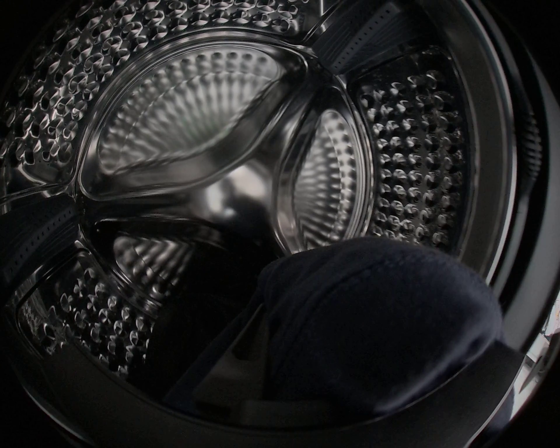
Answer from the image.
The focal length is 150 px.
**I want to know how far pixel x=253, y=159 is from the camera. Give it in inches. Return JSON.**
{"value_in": 6.3}

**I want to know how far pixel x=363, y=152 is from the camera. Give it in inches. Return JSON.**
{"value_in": 9.8}

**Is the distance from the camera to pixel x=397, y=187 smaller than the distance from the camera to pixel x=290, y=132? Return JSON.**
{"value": false}

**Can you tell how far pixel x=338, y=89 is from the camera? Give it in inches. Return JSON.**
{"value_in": 7.5}

